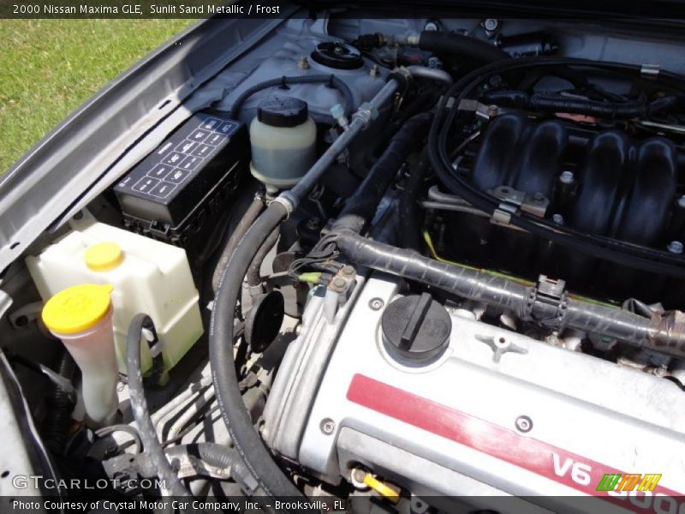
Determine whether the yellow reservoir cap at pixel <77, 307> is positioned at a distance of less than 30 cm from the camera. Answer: no
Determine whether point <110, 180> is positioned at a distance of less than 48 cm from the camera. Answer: no
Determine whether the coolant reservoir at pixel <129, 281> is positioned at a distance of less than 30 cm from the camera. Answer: no
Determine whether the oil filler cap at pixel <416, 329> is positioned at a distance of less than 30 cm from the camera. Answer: no
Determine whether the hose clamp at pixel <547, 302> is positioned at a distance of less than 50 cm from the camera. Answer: no
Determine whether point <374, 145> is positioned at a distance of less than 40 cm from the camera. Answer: no
